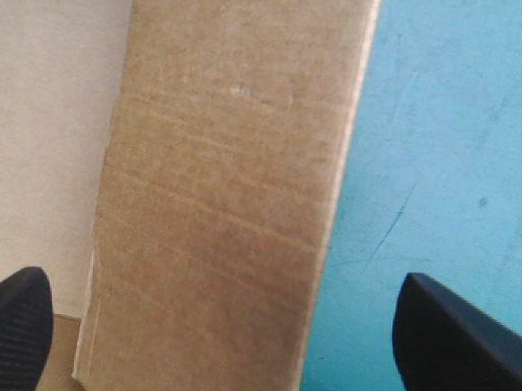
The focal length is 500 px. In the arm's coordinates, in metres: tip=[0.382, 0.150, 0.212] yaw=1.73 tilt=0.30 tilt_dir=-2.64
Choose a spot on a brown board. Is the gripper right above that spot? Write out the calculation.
Brown board: at (250, 45)
Where the gripper would land: (229, 286)
Error right in the picture: about 0.004 m
Error up in the picture: about 0.066 m
Picture right, in the arm's axes = (cos(yaw), sin(yaw)) = (cos(1.73), sin(1.73)) = (-0.159, 0.987)
Picture up, in the arm's axes = (-sin(yaw), cos(yaw)) = (-0.987, -0.159)
Move = error right * picture right + error up * picture up = 0.004 * (-0.159, 0.987) + 0.066 * (-0.987, -0.159) = (-0.066, -0.007) m
Target = tip + move = (0.382, 0.150) + (-0.066, -0.007) = (0.316, 0.143) m
Length of the move = sqrt((-0.066)^2 + (-0.007)^2) = 0.066 m
Lined up (within 0.02 m)? 0.066 >= 0.02, so no
